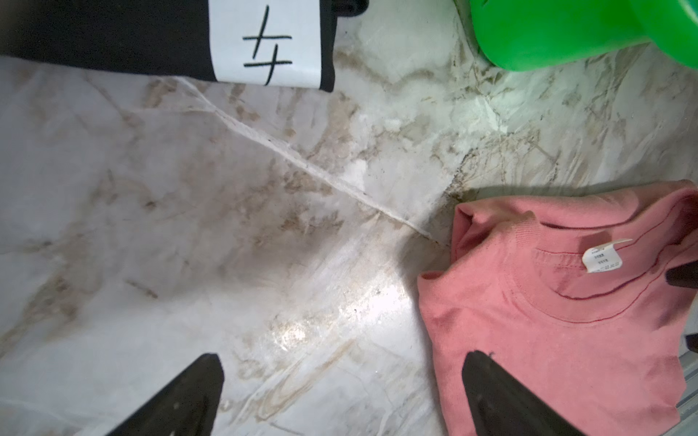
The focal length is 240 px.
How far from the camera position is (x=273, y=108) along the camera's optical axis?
136 millimetres

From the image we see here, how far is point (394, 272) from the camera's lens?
16.7 centimetres

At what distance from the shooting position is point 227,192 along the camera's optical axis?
0.134 meters

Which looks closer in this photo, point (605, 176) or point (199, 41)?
point (199, 41)

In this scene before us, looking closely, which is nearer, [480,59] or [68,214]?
[68,214]

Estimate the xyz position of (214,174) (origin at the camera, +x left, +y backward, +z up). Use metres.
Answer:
(0.071, -0.132, 0.025)

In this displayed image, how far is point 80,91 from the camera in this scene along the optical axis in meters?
0.113

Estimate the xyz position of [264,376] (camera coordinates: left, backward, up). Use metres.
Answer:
(0.050, -0.151, -0.088)

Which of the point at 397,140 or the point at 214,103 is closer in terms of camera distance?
the point at 214,103

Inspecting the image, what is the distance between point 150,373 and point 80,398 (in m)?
0.033

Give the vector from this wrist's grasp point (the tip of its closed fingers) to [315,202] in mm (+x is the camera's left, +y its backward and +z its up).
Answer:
(18, -52, 63)

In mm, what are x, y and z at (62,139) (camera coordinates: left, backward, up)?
(132, -114, 37)

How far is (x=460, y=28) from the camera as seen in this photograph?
0.161 m

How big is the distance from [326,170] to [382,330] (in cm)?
10.8

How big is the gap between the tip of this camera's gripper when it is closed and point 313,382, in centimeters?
8.3

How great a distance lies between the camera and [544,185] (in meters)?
0.195

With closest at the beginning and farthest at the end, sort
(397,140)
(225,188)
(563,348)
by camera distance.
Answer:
1. (225,188)
2. (397,140)
3. (563,348)

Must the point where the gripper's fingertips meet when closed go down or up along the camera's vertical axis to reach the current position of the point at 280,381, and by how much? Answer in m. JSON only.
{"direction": "down", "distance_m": 0.043}

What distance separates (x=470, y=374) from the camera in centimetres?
9.0

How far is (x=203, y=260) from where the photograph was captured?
0.135 m

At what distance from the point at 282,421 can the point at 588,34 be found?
26.1cm

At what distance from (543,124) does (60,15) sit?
28.1 centimetres

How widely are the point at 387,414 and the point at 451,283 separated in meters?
0.106

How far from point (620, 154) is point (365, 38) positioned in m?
0.245

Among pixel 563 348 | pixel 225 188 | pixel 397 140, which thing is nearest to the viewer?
pixel 225 188

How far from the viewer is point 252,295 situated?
0.144 meters

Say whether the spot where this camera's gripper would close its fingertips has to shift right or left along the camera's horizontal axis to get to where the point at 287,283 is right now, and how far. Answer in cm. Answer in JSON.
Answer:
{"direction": "left", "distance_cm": 3.5}
